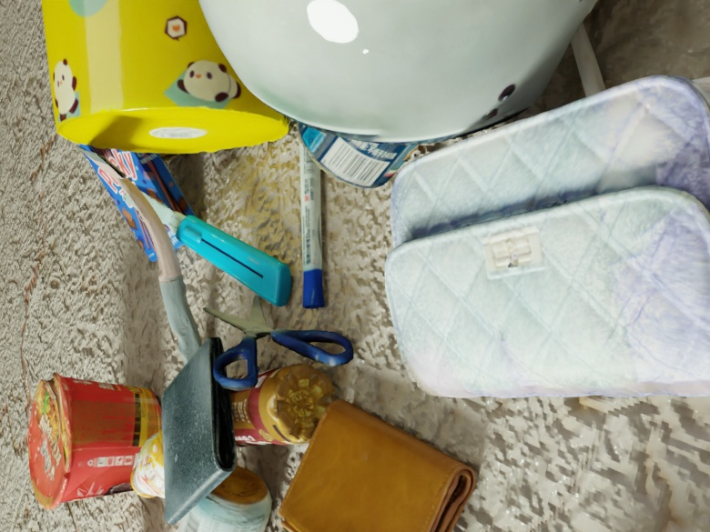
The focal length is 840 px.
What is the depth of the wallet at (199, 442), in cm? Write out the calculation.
Endpoints: (218, 338), (170, 523)
Physical span ~ 14.9 cm
Apparent span = sqrt((218 - 170)**2 + (523 - 338)**2) = 191 px
Distance from the camera = focal length * physical span / apparent span = 840 * 14.9 / 191 = 65.5 cm
